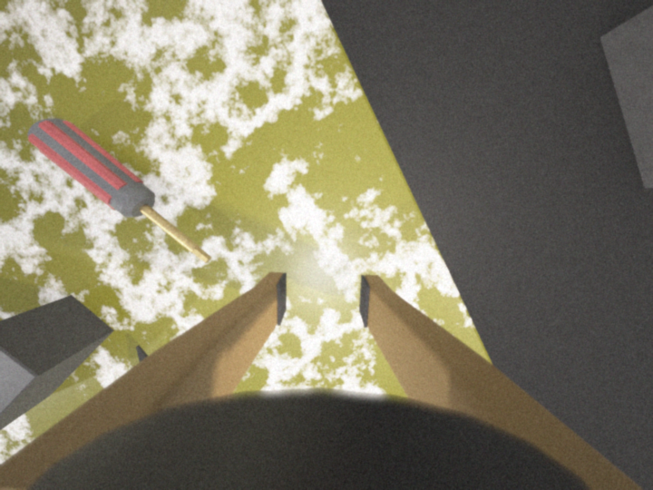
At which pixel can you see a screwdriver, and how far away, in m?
[102,175], 0.122 m

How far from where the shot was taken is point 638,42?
2.631ft

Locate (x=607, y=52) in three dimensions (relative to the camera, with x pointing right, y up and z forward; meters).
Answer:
(1.062, 0.729, 0.884)

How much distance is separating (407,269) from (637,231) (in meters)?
1.565

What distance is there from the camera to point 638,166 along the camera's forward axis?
0.970 metres

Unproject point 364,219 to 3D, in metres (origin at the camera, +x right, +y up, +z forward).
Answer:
(0.024, 0.016, 0.147)

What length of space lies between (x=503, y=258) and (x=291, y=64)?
1.230 metres

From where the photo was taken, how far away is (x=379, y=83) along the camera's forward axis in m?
0.917

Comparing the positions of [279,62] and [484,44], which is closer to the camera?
[279,62]

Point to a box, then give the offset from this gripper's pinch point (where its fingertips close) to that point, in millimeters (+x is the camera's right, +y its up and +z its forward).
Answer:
[43,352], offset (-150, -29, -16)

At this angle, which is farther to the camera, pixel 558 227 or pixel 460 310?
pixel 558 227

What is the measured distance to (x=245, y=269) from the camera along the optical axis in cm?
15.3

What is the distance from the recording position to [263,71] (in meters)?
0.132

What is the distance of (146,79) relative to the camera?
5.23 inches

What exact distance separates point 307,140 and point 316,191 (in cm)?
3.0

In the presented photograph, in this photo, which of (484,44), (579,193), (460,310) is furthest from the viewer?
(579,193)

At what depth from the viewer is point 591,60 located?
35.43 inches

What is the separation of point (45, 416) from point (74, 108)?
0.219 meters

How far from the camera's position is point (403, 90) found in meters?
0.921
